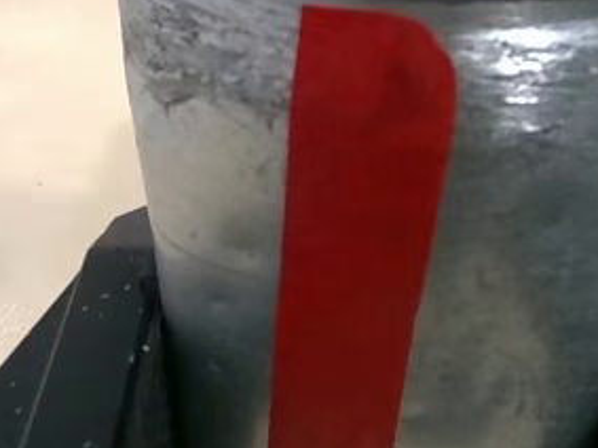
- Along the viewing direction, how far away is the surface at (402,392)? Measure in m.
- 0.062 m.
- What's the z-distance of the surface at (123,332) from the camera? Measure in m.
- 0.069 m.
- need distance the surface at (229,165) to the red strip at pixel (351,360)
Measure in m.
- 0.017 m.
- i need the depth for the red strip at pixel (351,360)
Measure in m.
- 0.061 m.
- How far into the scene is the surface at (229,165), counting from the camera? Measure in m.
- 0.058 m.
- Give the 3D distance separating the surface at (520,32) and the surface at (123,332). Measure in m.
- 0.039 m.
- Camera-to-surface at (531,326) range? Measure in m.
- 0.061 m.
- What distance separates the surface at (531,326) from the surface at (432,26)? Measure in m.
- 0.023 m.
